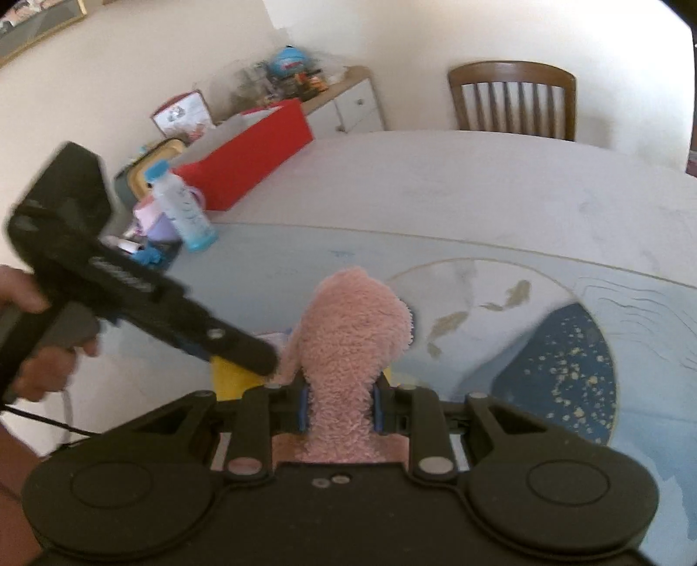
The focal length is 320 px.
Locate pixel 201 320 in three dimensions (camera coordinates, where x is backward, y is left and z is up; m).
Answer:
(-0.145, 0.069, -0.010)

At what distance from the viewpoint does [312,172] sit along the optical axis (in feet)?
1.743

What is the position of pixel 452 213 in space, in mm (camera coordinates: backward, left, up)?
(-347, -121, 98)

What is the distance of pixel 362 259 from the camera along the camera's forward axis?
339mm

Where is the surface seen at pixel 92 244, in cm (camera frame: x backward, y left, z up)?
(-11.3, 11.5, 2.5)

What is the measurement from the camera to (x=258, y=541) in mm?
36

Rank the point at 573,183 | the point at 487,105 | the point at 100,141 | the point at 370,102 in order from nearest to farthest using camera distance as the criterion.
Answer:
the point at 573,183 < the point at 100,141 < the point at 487,105 < the point at 370,102

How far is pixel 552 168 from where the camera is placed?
0.352 metres

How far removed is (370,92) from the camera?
1.041 meters

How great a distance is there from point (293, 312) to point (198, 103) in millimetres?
647

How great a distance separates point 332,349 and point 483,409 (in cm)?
6.3

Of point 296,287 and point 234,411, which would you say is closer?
point 234,411

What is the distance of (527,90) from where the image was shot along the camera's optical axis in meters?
0.785

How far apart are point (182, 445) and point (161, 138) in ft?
3.001

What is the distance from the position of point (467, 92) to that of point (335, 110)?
0.465 m

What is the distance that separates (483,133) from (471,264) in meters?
0.325

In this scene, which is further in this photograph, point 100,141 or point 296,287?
point 100,141

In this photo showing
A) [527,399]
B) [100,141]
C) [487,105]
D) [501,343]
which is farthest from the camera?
[487,105]

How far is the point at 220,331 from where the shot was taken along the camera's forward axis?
0.500ft

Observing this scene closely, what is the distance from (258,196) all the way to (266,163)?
0.090 m

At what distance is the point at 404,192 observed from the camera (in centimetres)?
40.4

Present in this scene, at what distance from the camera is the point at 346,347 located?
0.407 feet

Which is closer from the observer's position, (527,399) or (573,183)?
(527,399)
